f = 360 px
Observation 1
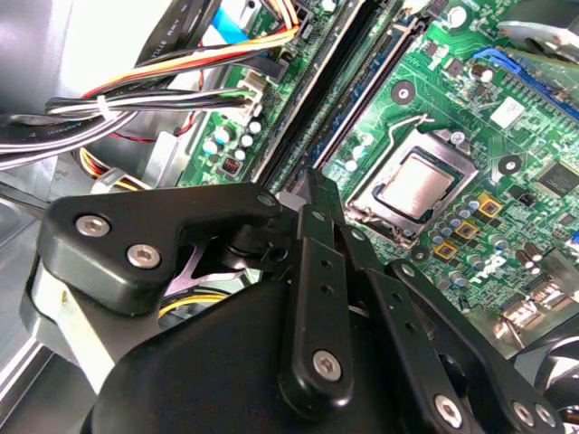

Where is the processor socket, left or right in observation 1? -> right
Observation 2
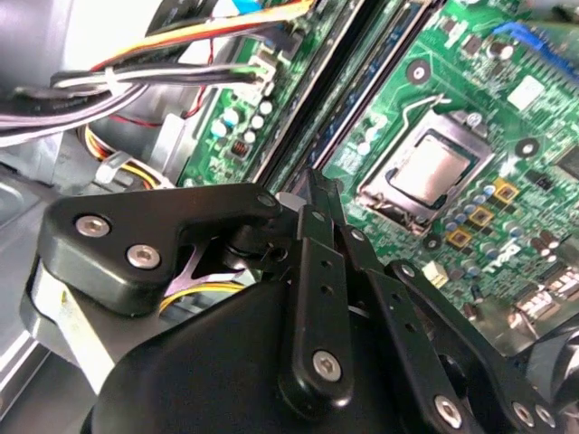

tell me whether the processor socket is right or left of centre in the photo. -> right
